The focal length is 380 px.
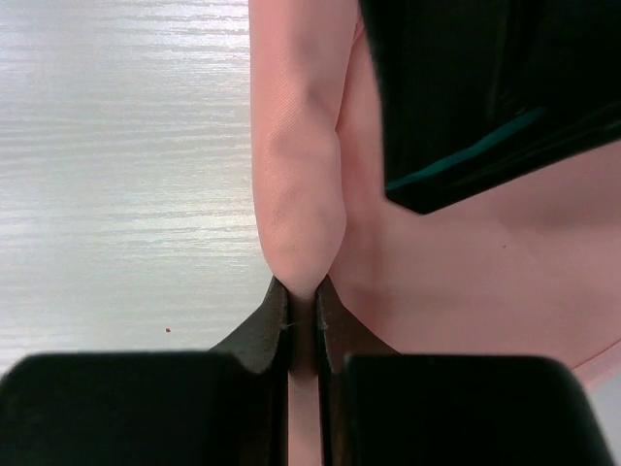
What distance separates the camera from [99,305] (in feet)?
0.54

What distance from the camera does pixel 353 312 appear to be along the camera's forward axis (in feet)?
0.52

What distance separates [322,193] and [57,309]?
5.05 inches

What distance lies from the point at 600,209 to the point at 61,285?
224mm

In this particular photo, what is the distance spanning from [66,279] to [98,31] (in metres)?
0.10

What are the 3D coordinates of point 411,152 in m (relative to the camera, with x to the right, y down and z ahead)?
(0.022, -0.017, 0.080)

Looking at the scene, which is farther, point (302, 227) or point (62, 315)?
point (62, 315)

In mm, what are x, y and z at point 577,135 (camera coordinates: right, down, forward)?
(40, -15, 56)

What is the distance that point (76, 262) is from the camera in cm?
16.0

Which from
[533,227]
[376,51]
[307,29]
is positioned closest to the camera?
[376,51]

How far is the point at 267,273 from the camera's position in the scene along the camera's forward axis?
0.520ft

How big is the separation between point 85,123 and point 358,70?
0.11 meters

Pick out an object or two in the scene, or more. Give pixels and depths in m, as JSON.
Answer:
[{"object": "napkin", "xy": [296, 165], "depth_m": 0.130}]

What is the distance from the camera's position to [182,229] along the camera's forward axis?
0.511 feet

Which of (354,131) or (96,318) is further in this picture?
(96,318)

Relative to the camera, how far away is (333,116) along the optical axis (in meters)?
0.14

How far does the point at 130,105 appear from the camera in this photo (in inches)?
5.73

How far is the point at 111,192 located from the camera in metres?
0.15
